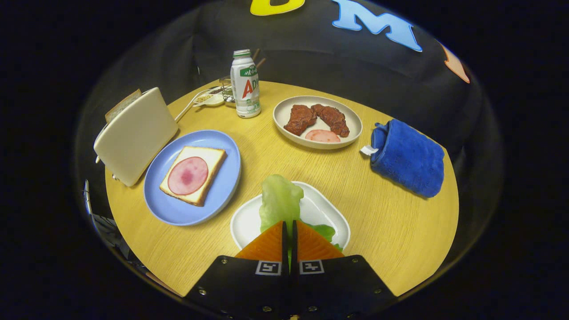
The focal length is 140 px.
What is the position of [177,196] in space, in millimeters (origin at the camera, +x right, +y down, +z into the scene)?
(-213, 75, 204)

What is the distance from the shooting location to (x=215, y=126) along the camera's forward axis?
372mm

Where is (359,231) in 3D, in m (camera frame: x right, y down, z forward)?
(0.130, 0.145, 0.210)

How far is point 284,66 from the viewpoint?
0.540m

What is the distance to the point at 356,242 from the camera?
7.63 inches

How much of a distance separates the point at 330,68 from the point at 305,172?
515mm

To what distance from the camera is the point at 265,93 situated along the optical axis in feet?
1.708

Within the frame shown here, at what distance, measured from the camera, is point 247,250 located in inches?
3.19

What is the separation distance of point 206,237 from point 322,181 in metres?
0.254

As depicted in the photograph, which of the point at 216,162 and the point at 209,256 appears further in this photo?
the point at 216,162

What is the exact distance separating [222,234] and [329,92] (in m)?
0.653

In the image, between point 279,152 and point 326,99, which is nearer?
point 279,152

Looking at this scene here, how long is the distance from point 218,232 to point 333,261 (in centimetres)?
21.1

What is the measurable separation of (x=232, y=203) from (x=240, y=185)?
0.141ft

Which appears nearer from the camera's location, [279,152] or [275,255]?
[275,255]

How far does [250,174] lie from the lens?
0.275 metres

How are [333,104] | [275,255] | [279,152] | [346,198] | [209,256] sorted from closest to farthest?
[275,255] → [209,256] → [346,198] → [279,152] → [333,104]

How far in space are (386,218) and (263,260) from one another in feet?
0.904

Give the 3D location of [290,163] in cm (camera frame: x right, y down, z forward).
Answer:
(0.5, 0.3, 29.7)

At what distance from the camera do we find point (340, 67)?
0.419 m

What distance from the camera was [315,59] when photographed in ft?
1.461

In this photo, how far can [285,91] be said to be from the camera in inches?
20.97

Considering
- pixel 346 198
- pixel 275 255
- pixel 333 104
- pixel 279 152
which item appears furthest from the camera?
pixel 333 104
